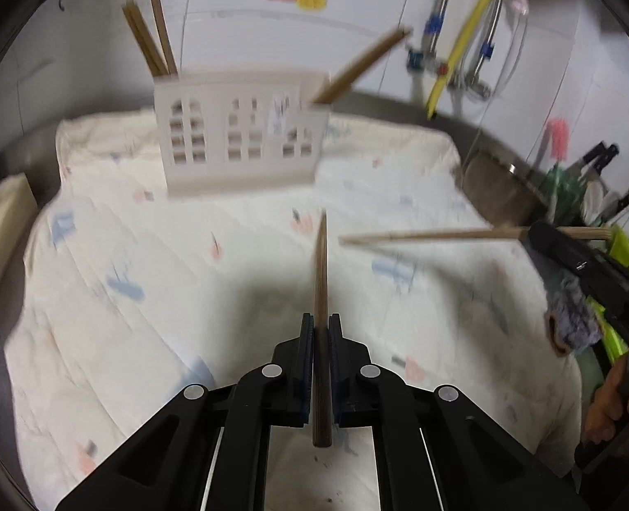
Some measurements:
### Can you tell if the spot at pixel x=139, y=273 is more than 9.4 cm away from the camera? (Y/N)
Y

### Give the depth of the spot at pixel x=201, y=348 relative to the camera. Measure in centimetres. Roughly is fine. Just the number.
16

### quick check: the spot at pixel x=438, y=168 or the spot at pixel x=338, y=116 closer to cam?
spot at pixel x=338, y=116

